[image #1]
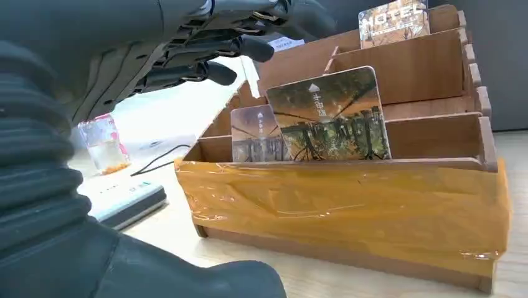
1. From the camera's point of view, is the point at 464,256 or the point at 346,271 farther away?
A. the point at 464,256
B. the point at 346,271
B.
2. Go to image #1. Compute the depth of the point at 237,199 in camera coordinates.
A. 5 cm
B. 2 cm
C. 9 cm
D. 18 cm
D.
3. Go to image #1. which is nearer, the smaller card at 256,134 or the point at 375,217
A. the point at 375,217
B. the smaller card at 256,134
A.
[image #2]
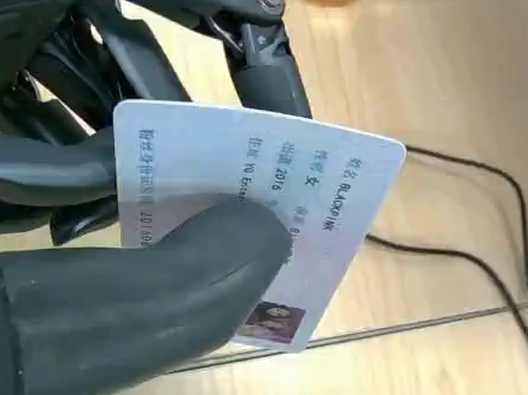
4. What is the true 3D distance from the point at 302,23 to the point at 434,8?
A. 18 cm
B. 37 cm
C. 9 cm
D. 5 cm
C.
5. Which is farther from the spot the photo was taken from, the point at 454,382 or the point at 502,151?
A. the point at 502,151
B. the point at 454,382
A.
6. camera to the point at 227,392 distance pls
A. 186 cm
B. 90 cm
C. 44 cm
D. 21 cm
D.
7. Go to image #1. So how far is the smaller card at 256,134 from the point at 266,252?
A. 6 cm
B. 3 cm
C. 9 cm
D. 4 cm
C.
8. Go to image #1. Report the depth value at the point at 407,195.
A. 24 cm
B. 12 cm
B.
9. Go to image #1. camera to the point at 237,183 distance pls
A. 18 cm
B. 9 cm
A.
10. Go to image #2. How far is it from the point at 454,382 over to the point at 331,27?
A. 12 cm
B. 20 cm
B.
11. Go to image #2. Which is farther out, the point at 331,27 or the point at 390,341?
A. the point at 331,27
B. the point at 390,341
A.
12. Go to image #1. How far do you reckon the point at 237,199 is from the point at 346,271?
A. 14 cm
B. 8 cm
B.
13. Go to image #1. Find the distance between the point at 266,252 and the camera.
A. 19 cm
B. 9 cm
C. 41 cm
A.
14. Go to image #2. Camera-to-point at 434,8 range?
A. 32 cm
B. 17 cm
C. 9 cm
A.
